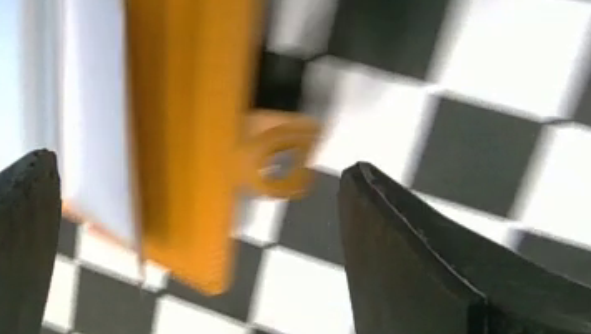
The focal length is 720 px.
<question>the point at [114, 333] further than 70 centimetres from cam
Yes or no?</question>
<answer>No</answer>
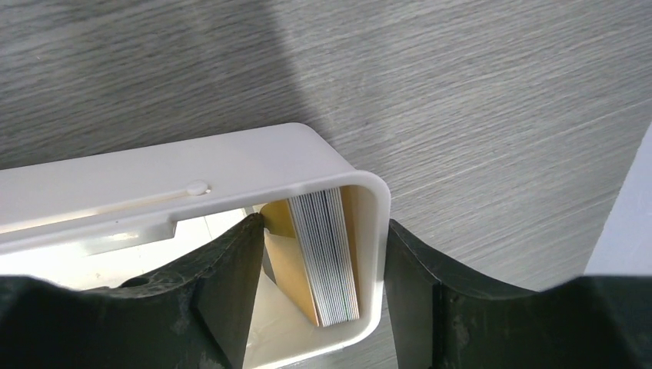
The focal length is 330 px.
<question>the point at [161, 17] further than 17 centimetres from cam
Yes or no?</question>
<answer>No</answer>
